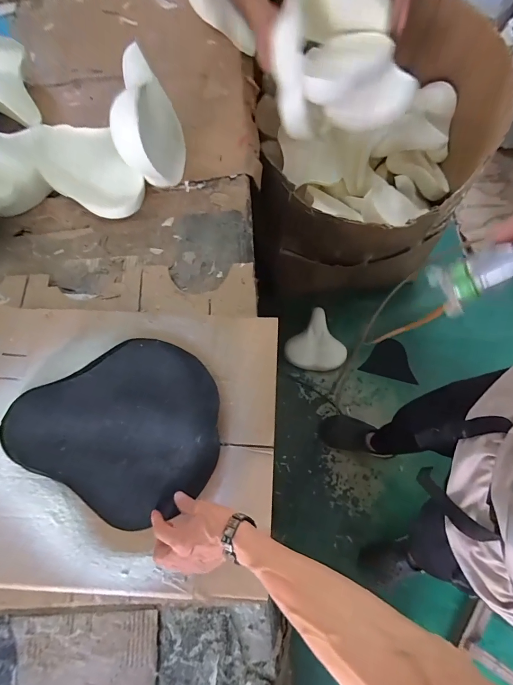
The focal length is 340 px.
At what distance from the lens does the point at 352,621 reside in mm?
312

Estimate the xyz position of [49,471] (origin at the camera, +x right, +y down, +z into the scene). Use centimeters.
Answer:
(-33.9, 21.2, 55.9)

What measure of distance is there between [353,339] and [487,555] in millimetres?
1053

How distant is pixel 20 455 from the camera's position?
569 millimetres

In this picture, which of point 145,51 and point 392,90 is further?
point 145,51

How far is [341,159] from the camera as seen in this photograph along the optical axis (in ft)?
3.657

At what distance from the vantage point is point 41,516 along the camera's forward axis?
582 mm

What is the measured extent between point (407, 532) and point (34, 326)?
1.302 meters

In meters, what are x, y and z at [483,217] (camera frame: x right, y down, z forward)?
(1.008, -0.555, 1.511)

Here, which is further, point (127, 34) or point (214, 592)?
point (127, 34)

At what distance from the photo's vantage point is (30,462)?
56.2cm

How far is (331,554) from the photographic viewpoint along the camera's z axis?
1.192 meters

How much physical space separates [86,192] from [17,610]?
804 millimetres

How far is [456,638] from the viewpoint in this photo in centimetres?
103.8

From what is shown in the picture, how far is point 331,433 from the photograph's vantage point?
1233 mm

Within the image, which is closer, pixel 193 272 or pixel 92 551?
pixel 92 551

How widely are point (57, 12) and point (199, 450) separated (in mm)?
1469

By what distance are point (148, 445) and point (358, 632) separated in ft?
1.257

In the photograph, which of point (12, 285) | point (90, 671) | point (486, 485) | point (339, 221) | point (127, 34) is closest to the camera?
point (486, 485)

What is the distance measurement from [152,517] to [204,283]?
1.467 feet

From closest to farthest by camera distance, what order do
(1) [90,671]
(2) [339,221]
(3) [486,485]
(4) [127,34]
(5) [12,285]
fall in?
1. (3) [486,485]
2. (1) [90,671]
3. (5) [12,285]
4. (2) [339,221]
5. (4) [127,34]

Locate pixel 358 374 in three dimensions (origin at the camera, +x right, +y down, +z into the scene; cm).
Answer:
(41.7, 12.8, 138.6)

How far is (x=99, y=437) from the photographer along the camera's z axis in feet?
1.860
